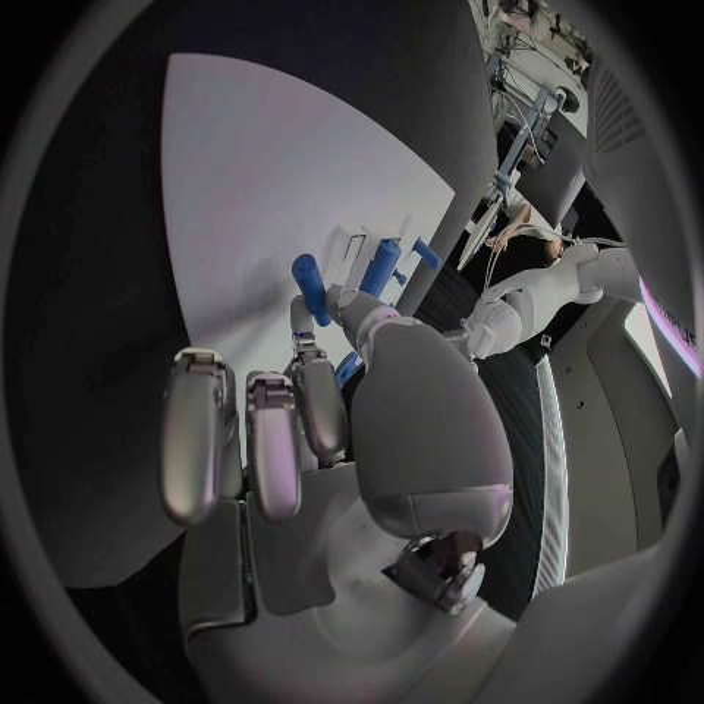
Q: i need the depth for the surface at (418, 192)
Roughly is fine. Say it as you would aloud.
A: Nineteen centimetres.
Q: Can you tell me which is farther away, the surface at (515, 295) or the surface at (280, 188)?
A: The surface at (515, 295).
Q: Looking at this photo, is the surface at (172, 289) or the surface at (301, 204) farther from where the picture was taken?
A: The surface at (301, 204).
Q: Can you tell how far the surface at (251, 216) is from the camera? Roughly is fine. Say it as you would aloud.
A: Eight centimetres.
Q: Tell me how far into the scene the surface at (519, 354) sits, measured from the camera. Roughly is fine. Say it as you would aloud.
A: Two hundred ten centimetres.
